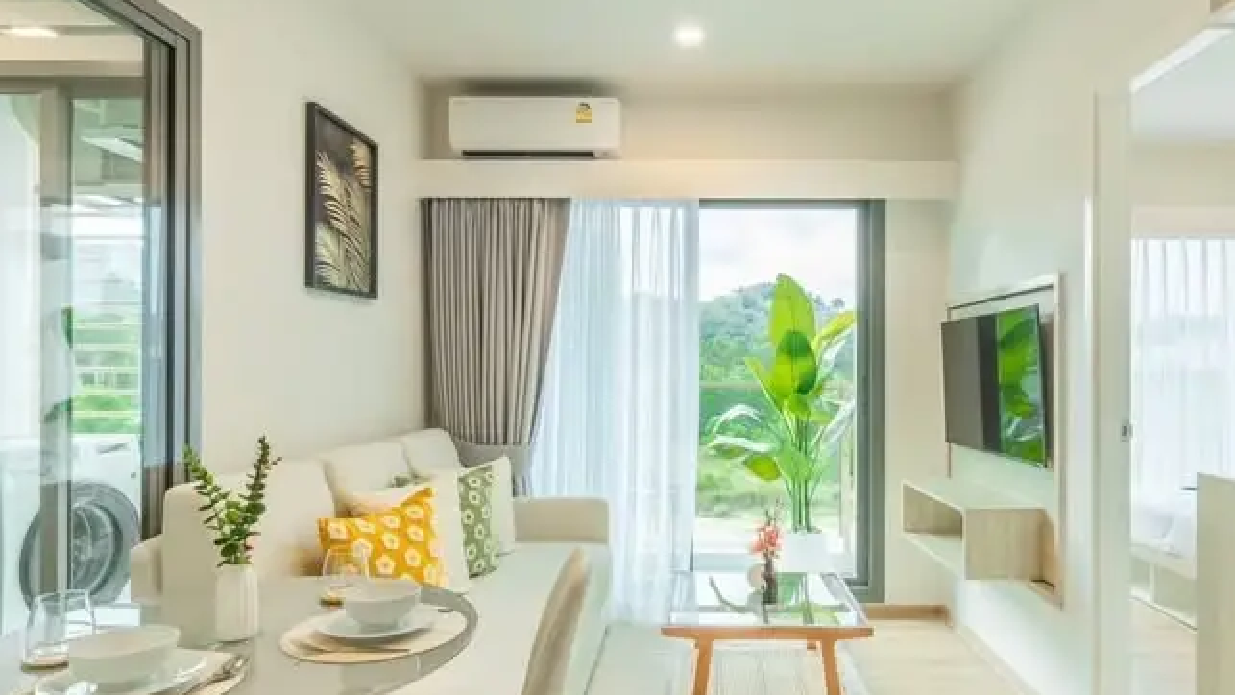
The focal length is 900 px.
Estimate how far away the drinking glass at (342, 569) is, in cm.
253.5
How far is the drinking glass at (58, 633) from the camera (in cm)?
151.9
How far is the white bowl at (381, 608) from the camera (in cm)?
162.4
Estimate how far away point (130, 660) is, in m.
1.348
